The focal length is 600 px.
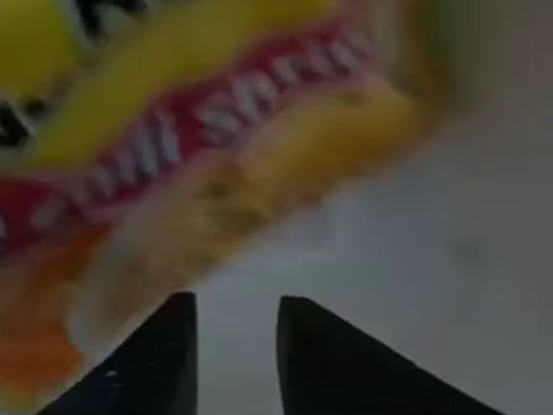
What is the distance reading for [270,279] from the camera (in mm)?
168

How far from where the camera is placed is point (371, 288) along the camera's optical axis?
0.174m

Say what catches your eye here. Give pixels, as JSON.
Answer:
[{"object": "orange-yellow packet", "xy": [39, 85]}]

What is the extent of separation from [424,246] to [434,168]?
0.072 ft

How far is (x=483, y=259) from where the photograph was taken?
0.180 metres

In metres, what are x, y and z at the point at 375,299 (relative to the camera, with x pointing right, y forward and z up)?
(0.027, 0.175, -0.026)

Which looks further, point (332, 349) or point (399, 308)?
point (399, 308)

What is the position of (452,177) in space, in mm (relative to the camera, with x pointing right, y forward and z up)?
(48, 173, 8)

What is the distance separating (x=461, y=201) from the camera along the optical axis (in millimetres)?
175

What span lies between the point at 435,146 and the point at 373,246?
0.032 metres

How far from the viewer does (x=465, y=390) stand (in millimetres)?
187

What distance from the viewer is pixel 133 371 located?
7.0 centimetres

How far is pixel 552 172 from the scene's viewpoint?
179 millimetres

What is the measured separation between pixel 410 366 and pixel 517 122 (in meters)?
0.116

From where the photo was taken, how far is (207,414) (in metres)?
0.171

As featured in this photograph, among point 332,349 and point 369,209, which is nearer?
point 332,349

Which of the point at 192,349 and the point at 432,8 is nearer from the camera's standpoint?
the point at 192,349

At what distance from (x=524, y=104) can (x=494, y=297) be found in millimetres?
55
